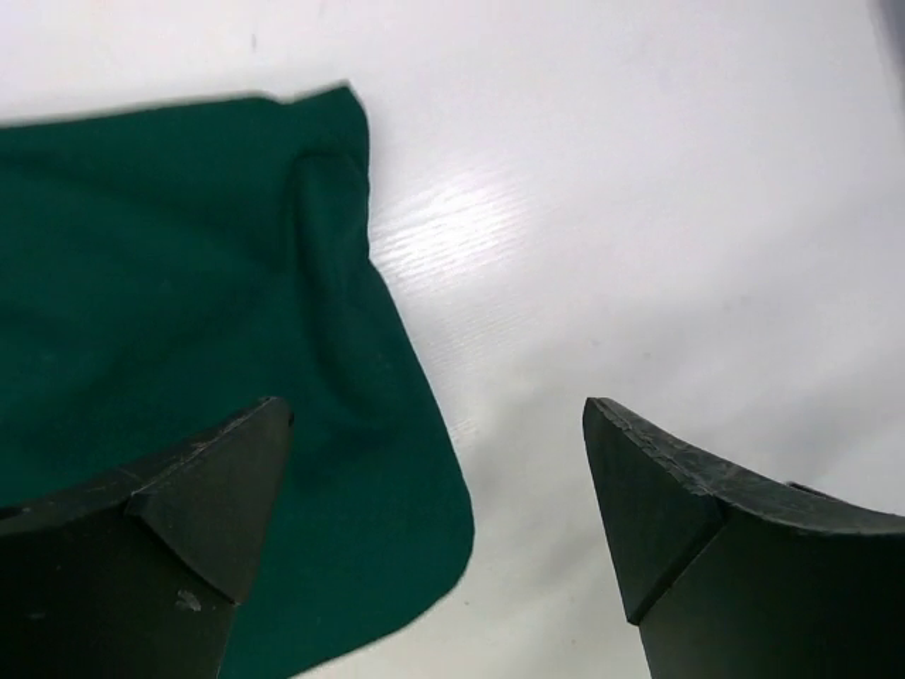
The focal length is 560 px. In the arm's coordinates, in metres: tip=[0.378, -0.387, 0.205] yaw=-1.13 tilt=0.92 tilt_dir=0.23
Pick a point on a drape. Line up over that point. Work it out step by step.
Drape: pixel (170, 283)
Where the gripper would land: (373, 380)
Offset right in the image ≈ -0.092 m
Offset up in the image ≈ 0.046 m
Image right, in the arm's axes = (cos(yaw), sin(yaw)) = (cos(-1.13), sin(-1.13)) = (0.427, -0.904)
Image up, in the arm's axes = (-sin(yaw), cos(yaw)) = (0.904, 0.427)
Move = offset right × image right + offset up × image up = -0.092 × (0.427, -0.904) + 0.046 × (0.904, 0.427) = (0.002, 0.103) m
Goal = tip + move = (0.378, -0.387) + (0.002, 0.103) = (0.380, -0.284) m
Length of the move = √(0.002² + 0.103²) = 0.103 m
Lined up before the move (within 0.02 m)? 0.103 ≥ 0.02, so no
